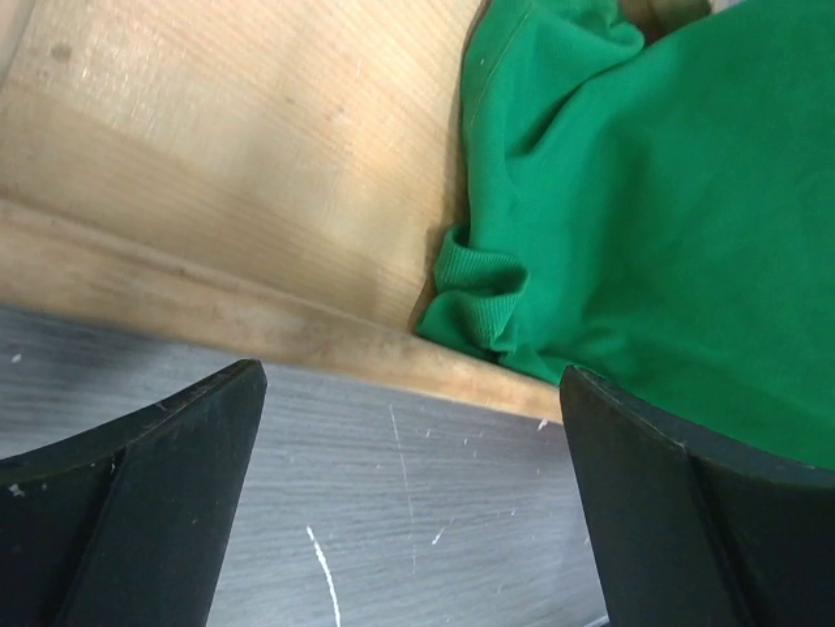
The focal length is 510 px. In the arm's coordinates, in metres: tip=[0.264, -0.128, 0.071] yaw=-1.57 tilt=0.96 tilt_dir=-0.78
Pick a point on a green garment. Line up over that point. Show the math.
Green garment: at (647, 238)
Spot straight below the gripper: (395, 367)
Gap right in the picture ~ 0.155 m
Gap up in the picture ~ 0.029 m
Picture right, in the arm's axes = (cos(yaw), sin(yaw)) = (cos(-1.57), sin(-1.57)) = (0.001, -1.000)
Picture up, in the arm's axes = (-sin(yaw), cos(yaw)) = (1.000, 0.001)
Move = gap right * picture right + gap up * picture up = 0.155 * (0.001, -1.000) + 0.029 * (1.000, 0.001) = (0.029, -0.155) m
Target = tip + move = (0.264, -0.128) + (0.029, -0.155) = (0.293, -0.283) m
Length of the move = sqrt(0.029**2 + (-0.155)**2) = 0.158 m
Already lined up (within 0.02 m)? 0.158 >= 0.02, so no
